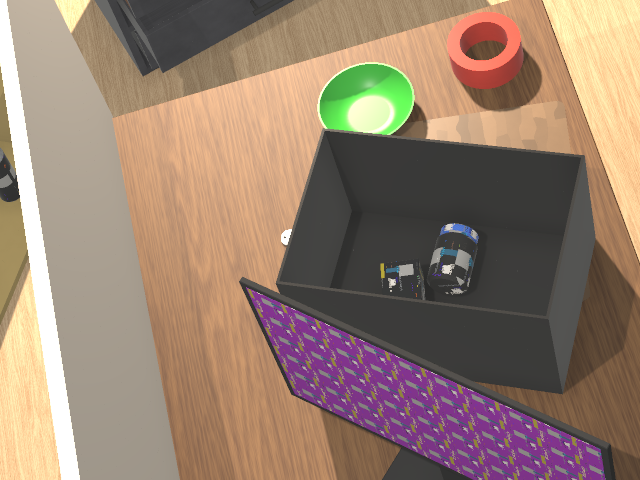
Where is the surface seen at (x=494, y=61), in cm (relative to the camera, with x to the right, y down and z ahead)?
(27.1, -27.8, 286.1)

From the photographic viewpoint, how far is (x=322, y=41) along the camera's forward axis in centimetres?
380.7

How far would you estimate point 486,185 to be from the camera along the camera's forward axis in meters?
2.659

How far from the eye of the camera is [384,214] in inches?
110.50

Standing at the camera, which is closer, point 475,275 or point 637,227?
point 475,275

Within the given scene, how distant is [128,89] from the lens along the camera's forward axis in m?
3.842

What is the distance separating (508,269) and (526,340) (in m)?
0.252

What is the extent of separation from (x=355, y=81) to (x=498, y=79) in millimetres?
229

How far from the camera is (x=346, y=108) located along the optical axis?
2925 millimetres

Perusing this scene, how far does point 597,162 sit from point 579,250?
9.62 inches

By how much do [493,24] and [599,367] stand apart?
61.3cm

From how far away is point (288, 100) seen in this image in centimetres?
296.1

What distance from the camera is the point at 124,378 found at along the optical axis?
2437mm

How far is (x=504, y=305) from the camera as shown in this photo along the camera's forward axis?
2.684 metres

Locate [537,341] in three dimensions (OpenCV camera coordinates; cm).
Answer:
(29.2, 13.6, 247.4)

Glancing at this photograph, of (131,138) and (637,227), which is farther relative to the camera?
(637,227)

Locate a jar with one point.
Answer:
(453, 259)

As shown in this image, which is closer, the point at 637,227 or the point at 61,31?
the point at 61,31
